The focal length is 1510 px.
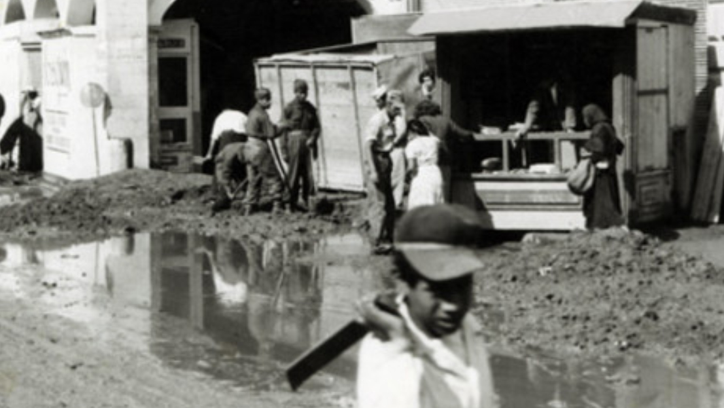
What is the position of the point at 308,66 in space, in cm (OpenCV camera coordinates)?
(-77, -198, 2165)

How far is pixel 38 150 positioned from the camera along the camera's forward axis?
29587 mm

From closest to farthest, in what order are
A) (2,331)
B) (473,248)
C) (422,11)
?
(473,248), (2,331), (422,11)

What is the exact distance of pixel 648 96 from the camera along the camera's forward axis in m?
16.3

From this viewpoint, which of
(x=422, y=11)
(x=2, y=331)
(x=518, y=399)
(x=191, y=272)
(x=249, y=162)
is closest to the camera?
(x=518, y=399)

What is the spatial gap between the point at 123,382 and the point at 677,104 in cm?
922

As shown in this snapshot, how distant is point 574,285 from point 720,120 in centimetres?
525

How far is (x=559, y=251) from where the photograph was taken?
13970mm

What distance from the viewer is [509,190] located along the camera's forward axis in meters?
16.5

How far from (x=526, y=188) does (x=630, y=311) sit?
5062 mm

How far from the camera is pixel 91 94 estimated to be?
2549 centimetres

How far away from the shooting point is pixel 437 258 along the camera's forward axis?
4.04m

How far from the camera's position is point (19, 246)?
1739 centimetres

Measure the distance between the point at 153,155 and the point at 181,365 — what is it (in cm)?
1625

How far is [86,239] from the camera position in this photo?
18.0 metres

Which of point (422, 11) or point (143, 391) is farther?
point (422, 11)

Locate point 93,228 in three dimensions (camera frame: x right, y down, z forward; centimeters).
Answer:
(-338, 31, 1888)

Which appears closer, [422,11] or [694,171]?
[694,171]

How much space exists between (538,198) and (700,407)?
299 inches

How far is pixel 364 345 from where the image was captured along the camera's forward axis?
13.6ft

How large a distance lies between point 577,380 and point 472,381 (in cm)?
584

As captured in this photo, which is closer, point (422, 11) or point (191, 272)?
point (191, 272)

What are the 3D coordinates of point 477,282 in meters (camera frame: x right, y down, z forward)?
(1.06, 0.72, 13.87)
